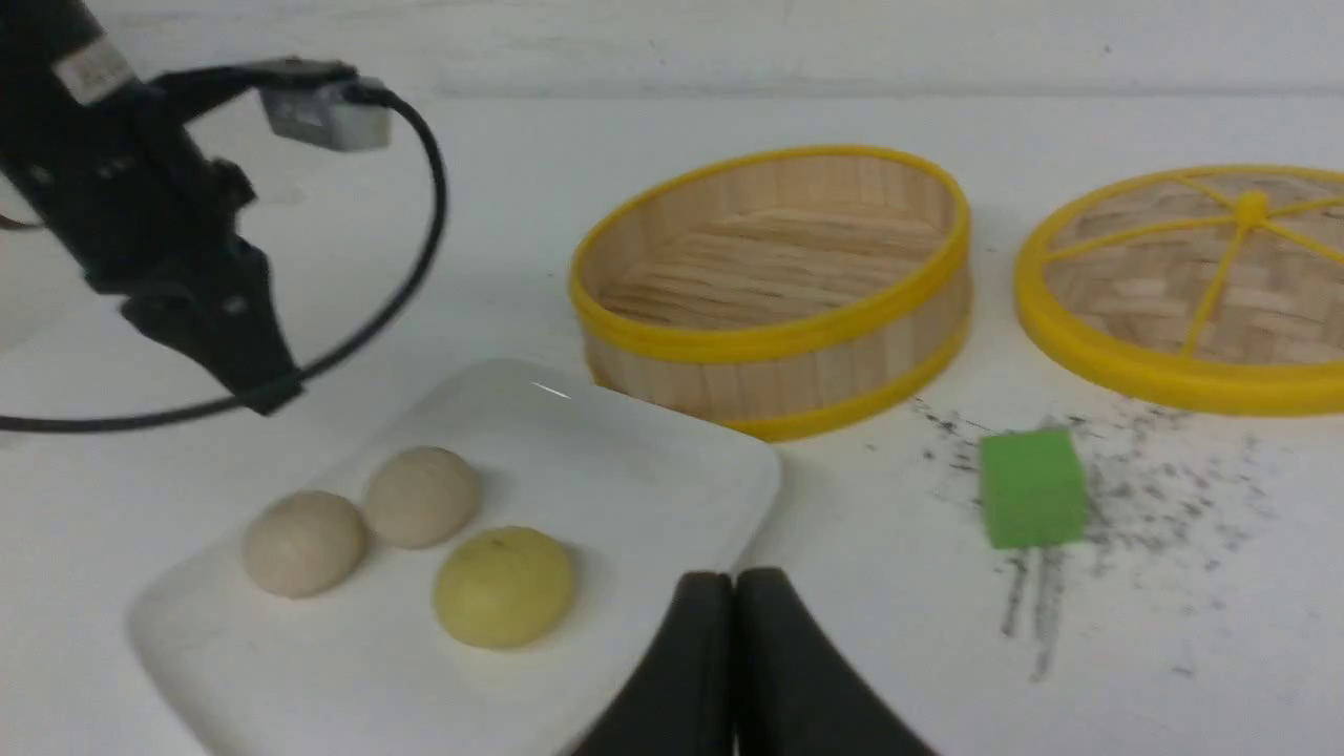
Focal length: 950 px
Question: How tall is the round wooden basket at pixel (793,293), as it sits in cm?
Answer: 6.5 centimeters.

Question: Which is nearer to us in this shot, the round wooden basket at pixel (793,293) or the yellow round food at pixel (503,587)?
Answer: The yellow round food.

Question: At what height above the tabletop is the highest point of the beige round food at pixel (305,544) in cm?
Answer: 4.4 centimeters.

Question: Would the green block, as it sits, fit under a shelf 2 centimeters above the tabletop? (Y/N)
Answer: N.

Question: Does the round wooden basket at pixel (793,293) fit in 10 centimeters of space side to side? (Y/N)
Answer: N.

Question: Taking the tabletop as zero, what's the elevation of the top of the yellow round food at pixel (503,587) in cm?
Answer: 4.5 centimeters.

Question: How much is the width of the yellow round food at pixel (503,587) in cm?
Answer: 5.6 centimeters.

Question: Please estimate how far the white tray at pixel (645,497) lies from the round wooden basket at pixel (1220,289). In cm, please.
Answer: 28.8 centimeters.

